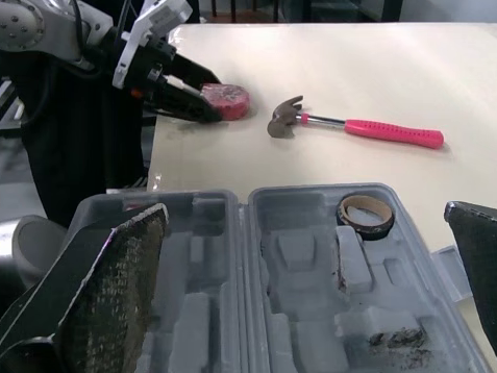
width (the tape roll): 4 cm
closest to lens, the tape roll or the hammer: the tape roll
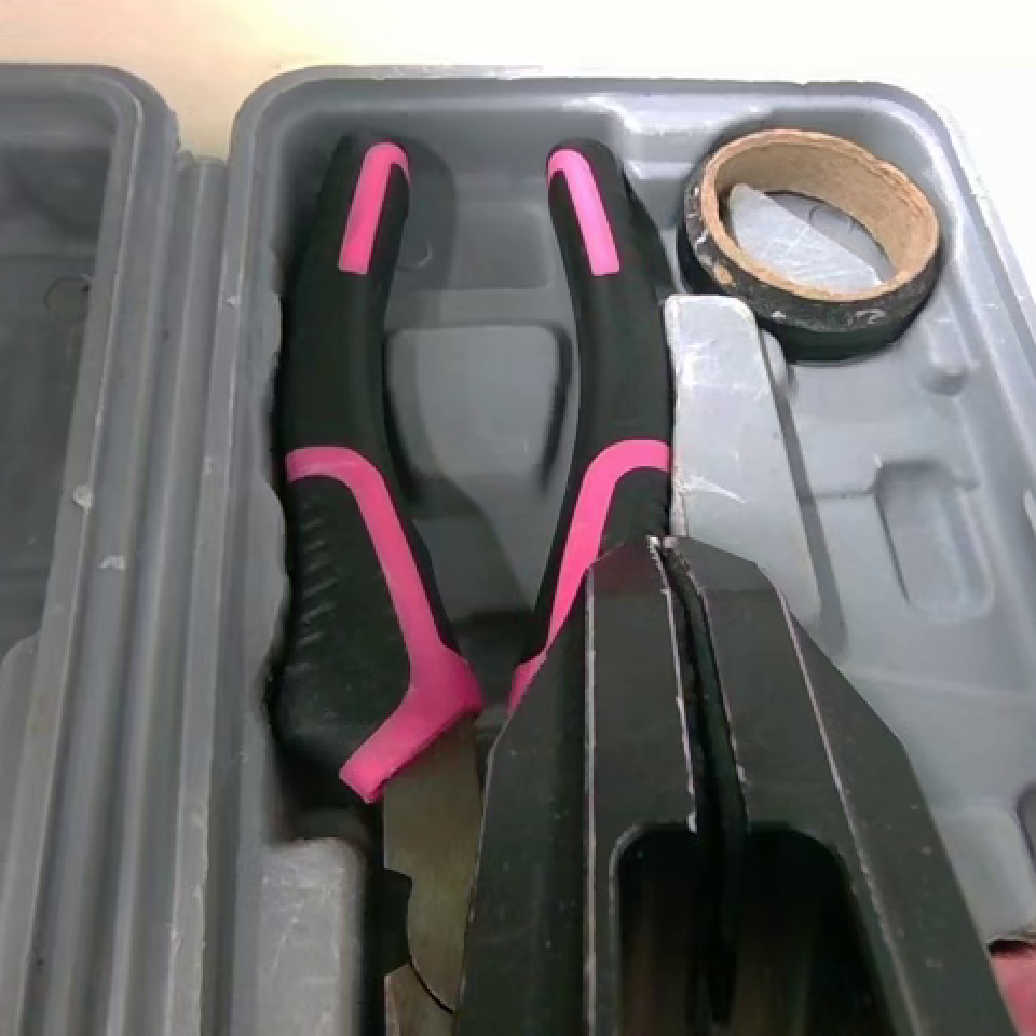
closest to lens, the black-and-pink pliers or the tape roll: the black-and-pink pliers
